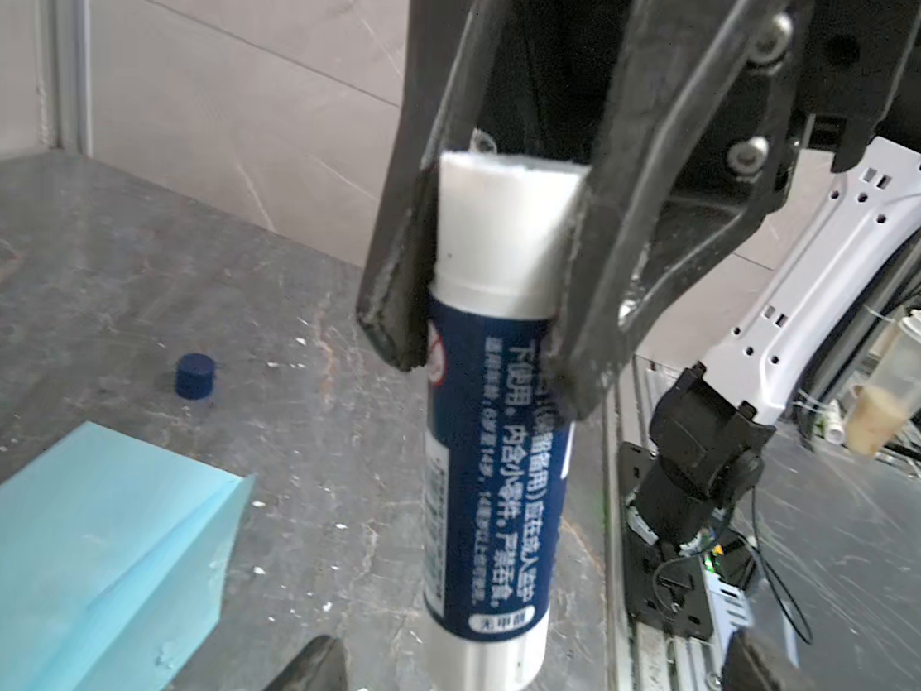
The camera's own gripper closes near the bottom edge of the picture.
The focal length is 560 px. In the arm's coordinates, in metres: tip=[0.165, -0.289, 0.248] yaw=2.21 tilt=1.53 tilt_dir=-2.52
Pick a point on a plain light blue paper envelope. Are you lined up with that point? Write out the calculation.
Plain light blue paper envelope: at (0, 570)
Going straight down, the gripper lands at: (532, 673)
Gap right in the image ≈ -0.222 m
Gap up in the image ≈ 0.150 m
Image right, in the arm's axes = (cos(yaw), sin(yaw)) = (cos(2.21), sin(2.21)) = (-0.597, 0.803)
Image up, in the arm's axes = (-sin(yaw), cos(yaw)) = (-0.803, -0.597)
Move = gap right × image right + gap up × image up = -0.222 × (-0.597, 0.803) + 0.150 × (-0.803, -0.597) = (0.012, -0.268) m
Target = tip + move = (0.165, -0.289) + (0.012, -0.268) = (0.177, -0.557) m
Distance to move = √(0.012² + (-0.268)²) = 0.268 m
Lined up (within 0.02 m)? 0.268 ≥ 0.02, so no
